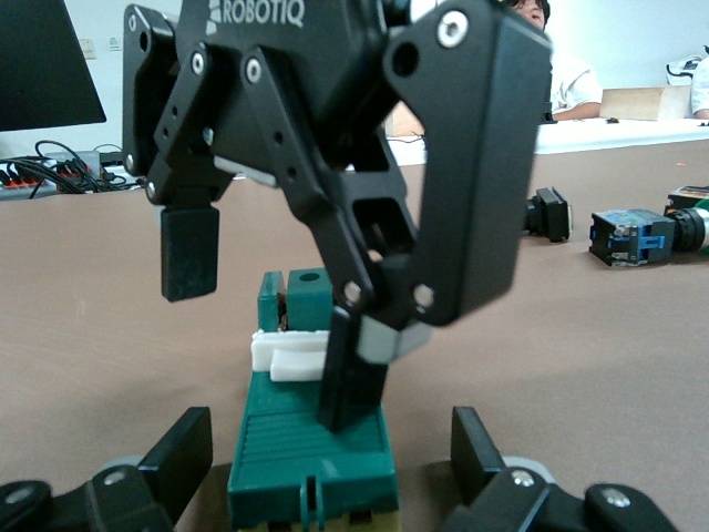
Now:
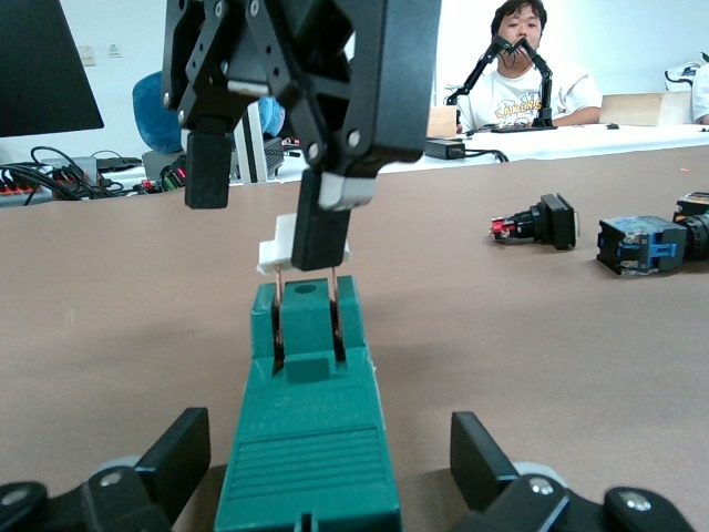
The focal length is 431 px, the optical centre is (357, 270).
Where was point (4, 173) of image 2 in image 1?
[10, 167]
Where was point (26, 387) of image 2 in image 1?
[43, 371]
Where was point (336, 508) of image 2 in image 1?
[338, 471]
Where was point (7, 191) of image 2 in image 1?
[12, 184]
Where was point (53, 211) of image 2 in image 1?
[58, 204]
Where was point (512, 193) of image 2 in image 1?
hidden
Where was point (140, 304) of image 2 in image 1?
[147, 294]
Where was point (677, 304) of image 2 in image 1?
[664, 294]
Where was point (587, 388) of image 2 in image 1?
[574, 371]
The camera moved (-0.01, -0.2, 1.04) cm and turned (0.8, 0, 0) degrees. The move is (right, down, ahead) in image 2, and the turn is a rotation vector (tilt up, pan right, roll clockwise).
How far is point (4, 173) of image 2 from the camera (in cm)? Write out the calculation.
In image 1: (10, 167)
Lens distortion: small
With the camera's turn undone = (10, 167) rotated by (-0.8, 0, 0) degrees = (11, 173)
Parallax in x = 11 - 4 = 7 px, too small to triangulate
Depth by eye ≈ 67.9 cm
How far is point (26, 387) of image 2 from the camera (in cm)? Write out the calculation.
In image 1: (43, 371)
Lens distortion: small
With the camera's turn undone = (43, 371) rotated by (-0.8, 0, 0) degrees = (42, 377)
Parallax in x = 42 - 26 = 16 px
Pixels from centre = 42 - 357 = -315 px
Depth = (focal length · move right - pixels from centre · move ahead) / parallax = (431 · (-0.01) - (-315) · 1.04) / 16 = (-4.31 - (-327.6)) / 16 = 323.29 / 16 = 20.2 cm
